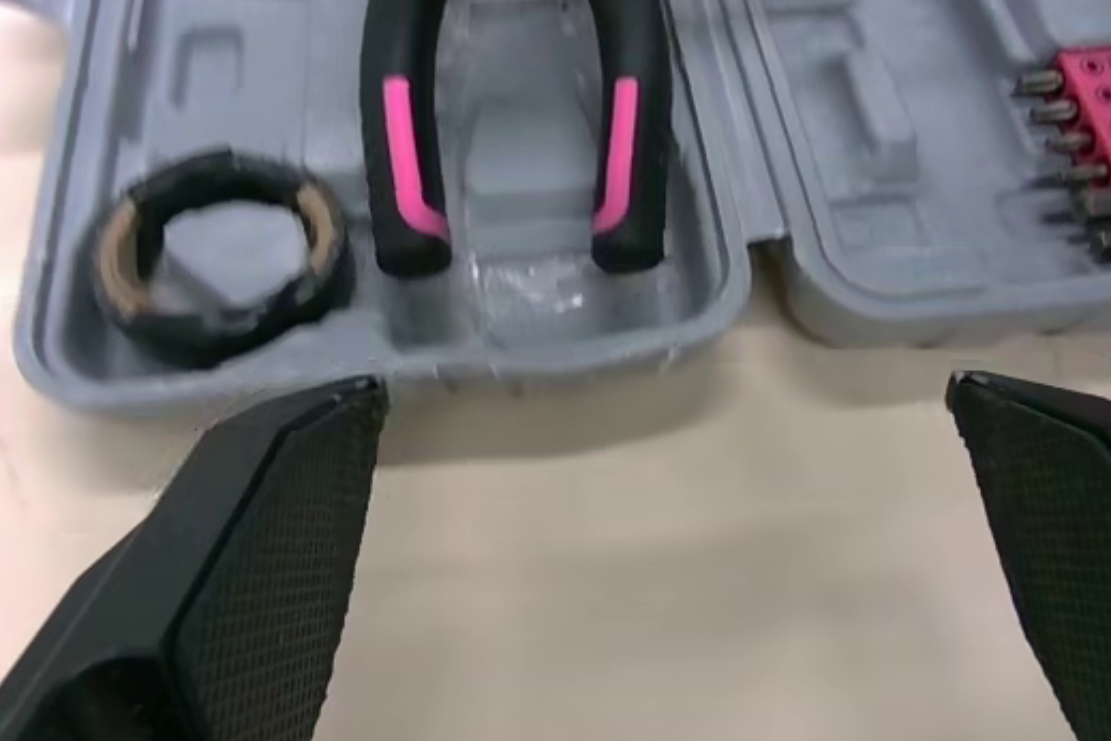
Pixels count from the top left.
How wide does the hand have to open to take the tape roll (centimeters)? 4.2 cm
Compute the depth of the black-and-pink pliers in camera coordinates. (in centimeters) 13.8 cm
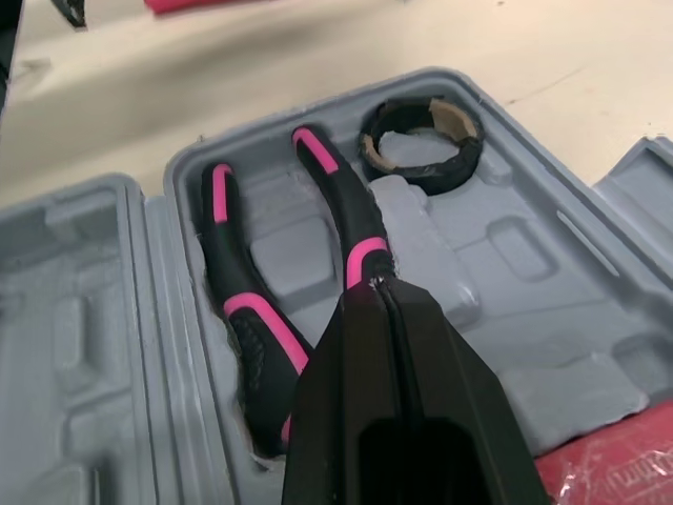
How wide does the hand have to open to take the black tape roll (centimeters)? 4.2 cm
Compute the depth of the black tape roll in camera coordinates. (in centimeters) 14.7 cm
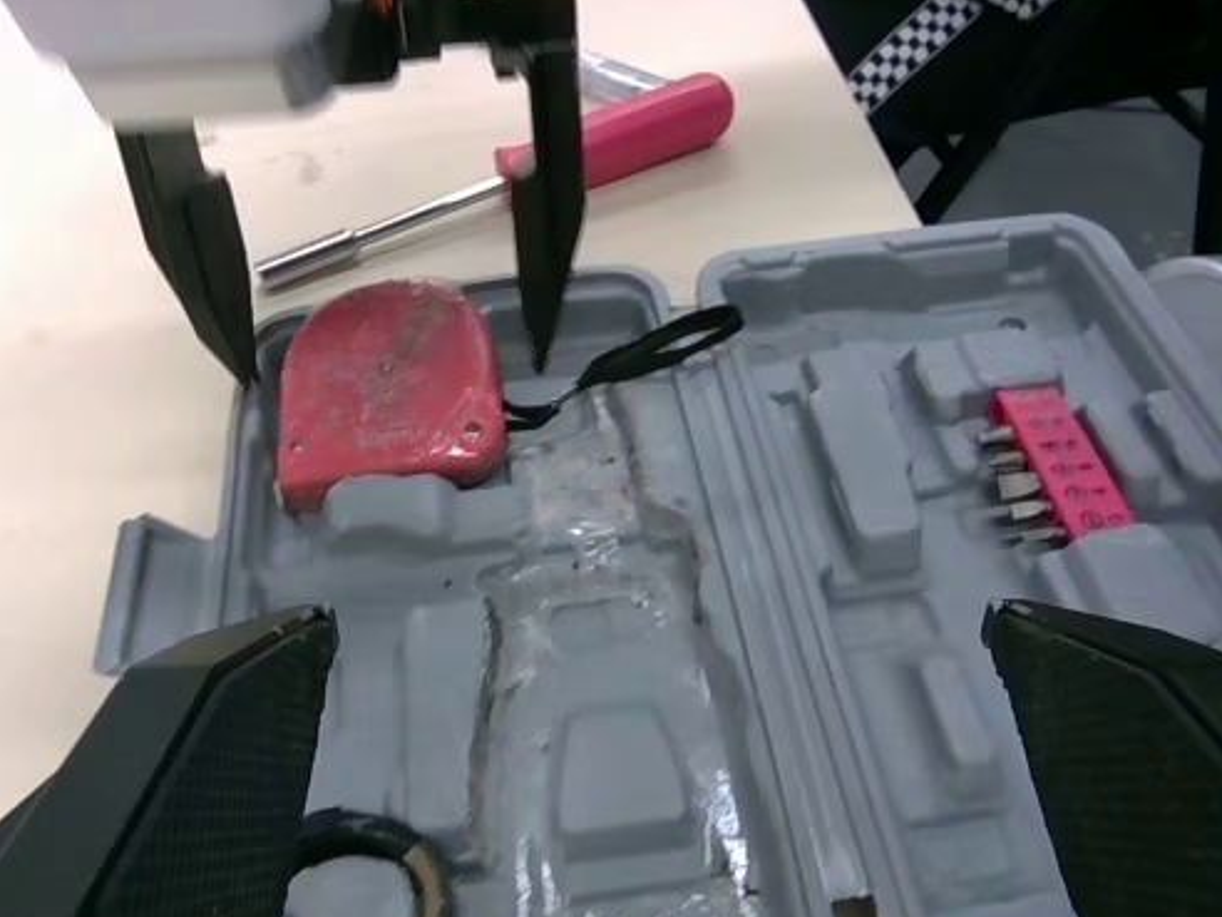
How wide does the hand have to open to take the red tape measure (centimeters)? 5.9 cm
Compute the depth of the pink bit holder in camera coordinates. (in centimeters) 23.2 cm
